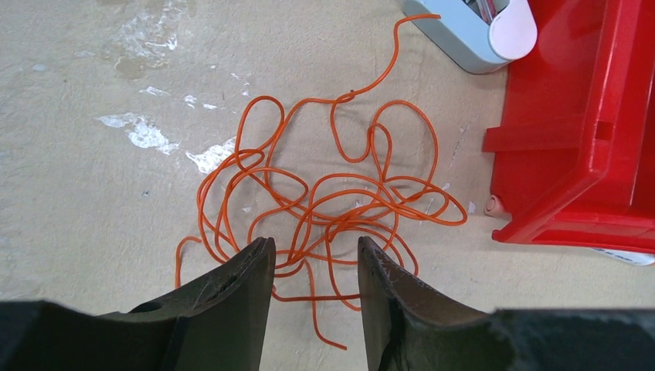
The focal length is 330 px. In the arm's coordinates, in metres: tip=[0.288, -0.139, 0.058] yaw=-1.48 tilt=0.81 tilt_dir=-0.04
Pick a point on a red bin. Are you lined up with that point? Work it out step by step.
Red bin: pixel (587, 138)
Going straight down, the gripper lands at: (308, 229)
Gap right in the picture ≈ 0.103 m
Gap up in the picture ≈ 0.045 m
Picture right, in the arm's axes = (cos(yaw), sin(yaw)) = (cos(-1.48), sin(-1.48)) = (0.091, -0.996)
Picture up, in the arm's axes = (-sin(yaw), cos(yaw)) = (0.996, 0.091)
Move = gap right · picture right + gap up · picture up = 0.103 · (0.091, -0.996) + 0.045 · (0.996, 0.091) = (0.054, -0.098) m
New position = tip + move = (0.288, -0.139) + (0.054, -0.098) = (0.342, -0.237) m
Distance to move = √(0.054² + (-0.098)²) = 0.112 m
Lined up (within 0.02 m)? 0.112 ≥ 0.02, so no
